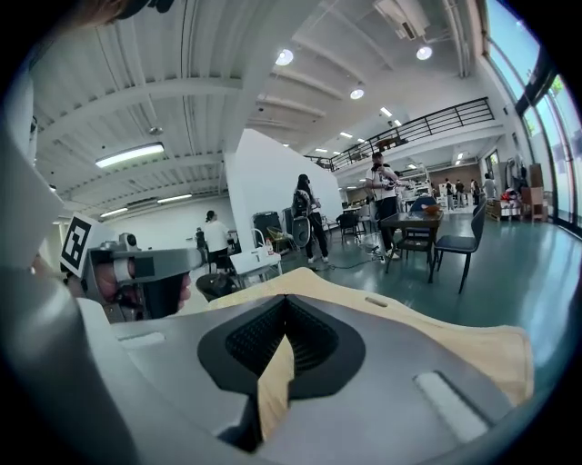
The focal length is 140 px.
In three-dimensional space, how far apart are pixel (195, 162) and pixel (361, 273) in m? Just the number. 3.67
In three-dimensional space, how far apart are pixel (401, 300) and pixel (299, 257) in m? Just the number. 1.94
How long would a straight line from pixel (303, 206) to pixel (310, 201) be in m? Just the number. 0.15
Of pixel (401, 300) and pixel (299, 257), is the latter farther from the camera? Yes.
